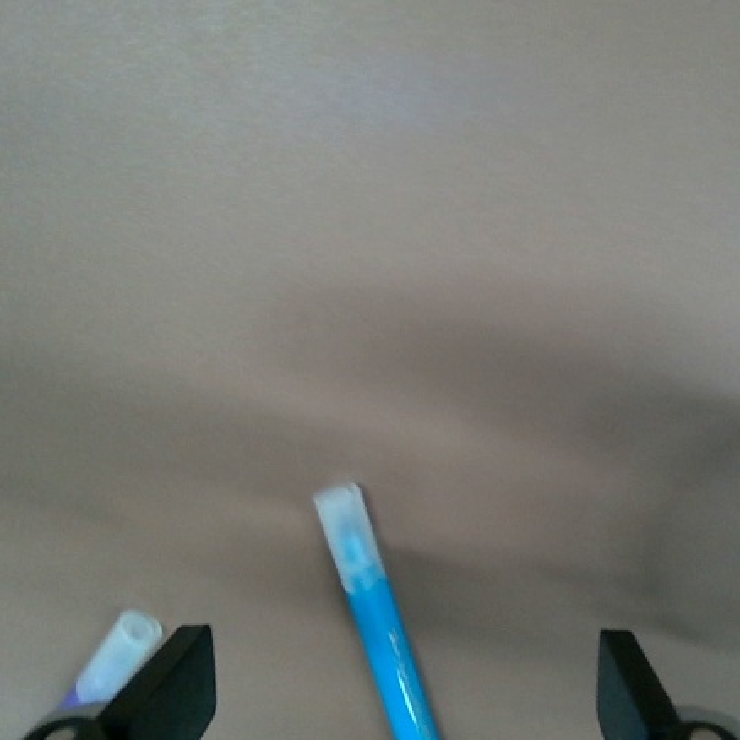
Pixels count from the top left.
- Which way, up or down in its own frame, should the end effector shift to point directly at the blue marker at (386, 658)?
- Down.
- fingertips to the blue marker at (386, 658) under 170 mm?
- Yes.
